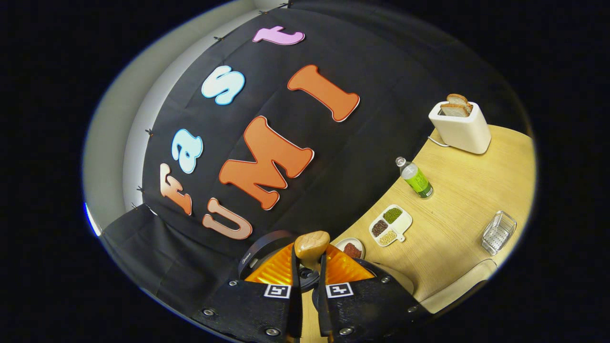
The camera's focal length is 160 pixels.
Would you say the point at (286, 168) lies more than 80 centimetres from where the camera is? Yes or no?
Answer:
no
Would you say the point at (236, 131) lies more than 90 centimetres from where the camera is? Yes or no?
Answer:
no
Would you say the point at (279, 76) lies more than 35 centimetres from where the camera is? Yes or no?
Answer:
yes
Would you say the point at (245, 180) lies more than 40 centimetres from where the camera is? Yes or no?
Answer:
yes
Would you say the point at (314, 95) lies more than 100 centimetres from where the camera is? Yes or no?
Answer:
no
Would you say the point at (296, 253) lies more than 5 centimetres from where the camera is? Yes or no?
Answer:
yes
